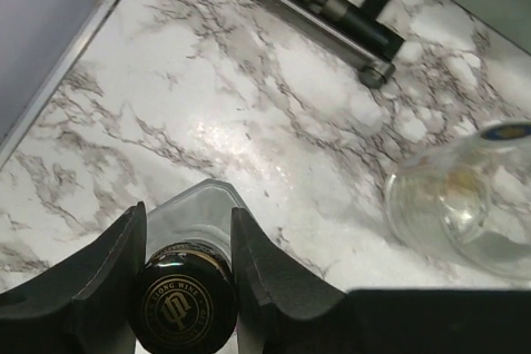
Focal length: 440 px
When you look at this picture and think about how far things are from the camera, which would you say is nearer, the brown label at <176, 311> or the bare marble at <194, 86>?

the brown label

Does the brown label at <176, 311> measure less than 30 mm from side to side?

yes

Please give distance of the bare marble at <194, 86> from the brown label at <176, 311>. [millimeters]

about 314 mm

